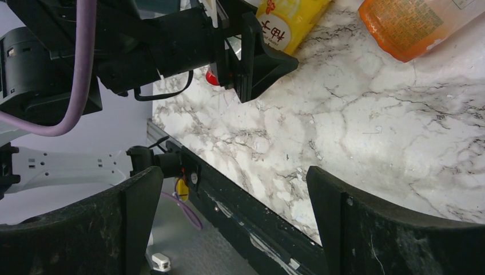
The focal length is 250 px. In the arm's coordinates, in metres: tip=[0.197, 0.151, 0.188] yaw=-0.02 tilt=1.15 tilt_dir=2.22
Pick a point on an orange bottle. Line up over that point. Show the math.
Orange bottle: pixel (408, 24)
Going straight down, the gripper lands at: (374, 148)
Error right in the image: about 0.049 m
Error up in the image: about 0.096 m
Image right, in the arm's axes = (cos(yaw), sin(yaw)) = (cos(-0.02), sin(-0.02)) = (1.000, -0.020)
Image up, in the arm's axes = (-sin(yaw), cos(yaw)) = (0.020, 1.000)
Move = error right * image right + error up * image up = 0.049 * (1.000, -0.020) + 0.096 * (0.020, 1.000) = (0.051, 0.095) m
Target = tip + move = (0.197, 0.151) + (0.051, 0.095) = (0.248, 0.246) m
Distance to move = sqrt(0.051^2 + 0.095^2) = 0.108 m
Lined up before the move (within 0.02 m)? 0.108 >= 0.02, so no
